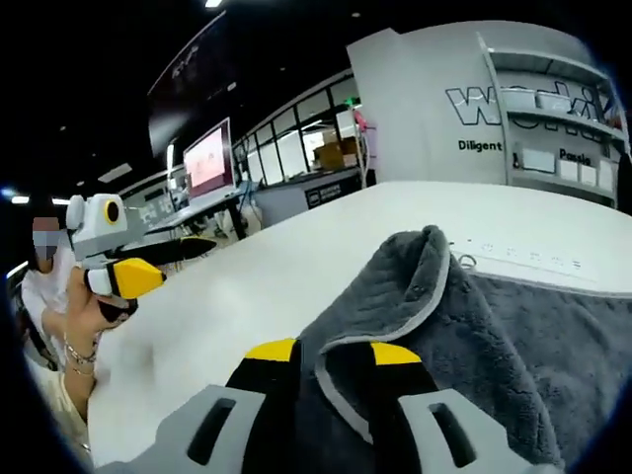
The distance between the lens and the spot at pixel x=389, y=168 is 8.0 ft.
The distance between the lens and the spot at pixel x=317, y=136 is 12.6 ft.
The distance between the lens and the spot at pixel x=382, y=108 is 6.9 ft.
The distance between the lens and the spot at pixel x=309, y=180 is 7.1 ft.
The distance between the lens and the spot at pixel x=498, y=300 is 0.5 ft.
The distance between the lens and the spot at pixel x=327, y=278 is 0.9 ft.
